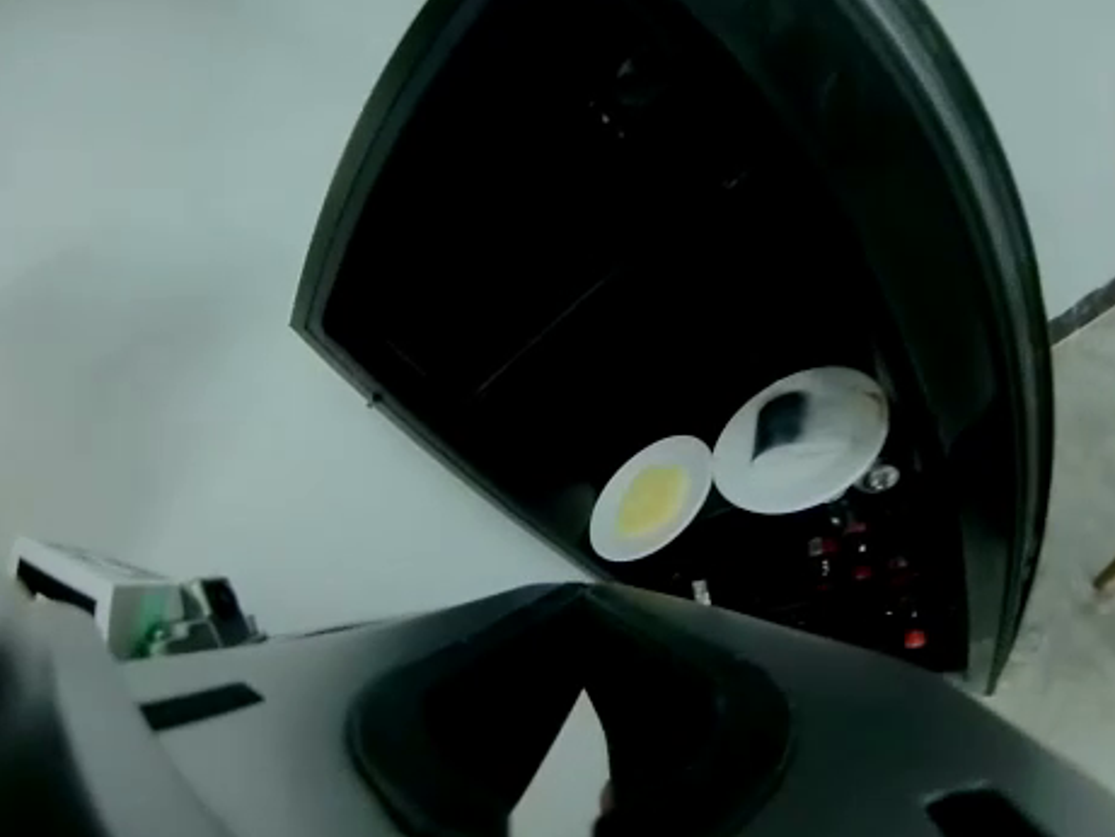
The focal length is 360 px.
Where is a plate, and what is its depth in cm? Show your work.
Pixel: (683, 453)
Edge pixels: (596, 553), (704, 445)
Apparent size = √((704 - 596)² + (553 - 445)²) = 153 px
Actual size ≈ 15.3 cm
Distance = focal length × actual size / apparent size = 360 × 15.3 / 153 = 36.0 cm
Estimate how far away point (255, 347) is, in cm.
33.2
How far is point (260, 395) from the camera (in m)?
0.320
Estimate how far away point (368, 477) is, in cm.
37.9
